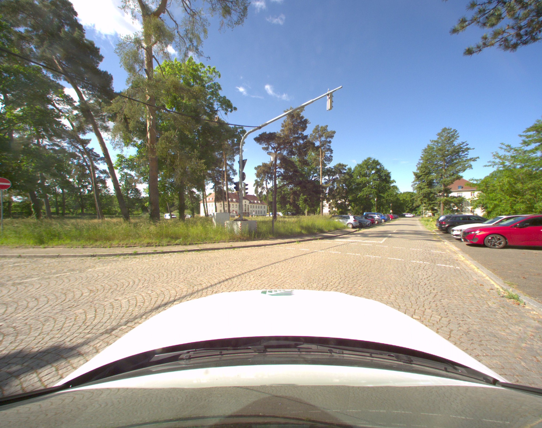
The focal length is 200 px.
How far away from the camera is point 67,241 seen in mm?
9458

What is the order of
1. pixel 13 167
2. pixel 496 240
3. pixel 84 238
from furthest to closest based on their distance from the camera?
1. pixel 13 167
2. pixel 84 238
3. pixel 496 240

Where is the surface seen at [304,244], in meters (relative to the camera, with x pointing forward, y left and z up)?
(10.52, -1.56, -1.61)

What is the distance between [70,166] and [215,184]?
41.0 m

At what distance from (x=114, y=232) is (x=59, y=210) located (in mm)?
92705

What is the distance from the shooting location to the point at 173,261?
6712 millimetres

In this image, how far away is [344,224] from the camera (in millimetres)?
22083

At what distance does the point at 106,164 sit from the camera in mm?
16736

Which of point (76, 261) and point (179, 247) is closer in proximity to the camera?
point (76, 261)

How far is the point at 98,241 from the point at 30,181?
1088 cm

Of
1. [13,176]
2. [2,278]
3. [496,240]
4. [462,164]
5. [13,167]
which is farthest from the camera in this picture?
[462,164]

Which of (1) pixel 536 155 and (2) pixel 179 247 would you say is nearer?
(2) pixel 179 247

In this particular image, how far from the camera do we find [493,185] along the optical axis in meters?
18.7

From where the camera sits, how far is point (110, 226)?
1069 centimetres

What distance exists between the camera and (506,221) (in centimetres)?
958

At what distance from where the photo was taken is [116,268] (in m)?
5.95

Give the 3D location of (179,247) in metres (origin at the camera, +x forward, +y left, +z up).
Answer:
(9.41, 4.40, -1.59)

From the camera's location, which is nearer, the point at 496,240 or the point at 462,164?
the point at 496,240

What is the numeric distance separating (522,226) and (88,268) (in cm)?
1608

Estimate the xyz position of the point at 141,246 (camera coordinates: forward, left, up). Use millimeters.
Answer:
(9564, 6274, -1587)

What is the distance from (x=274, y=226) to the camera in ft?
45.8

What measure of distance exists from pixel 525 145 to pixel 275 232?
23.3 metres

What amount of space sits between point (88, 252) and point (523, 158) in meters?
29.9
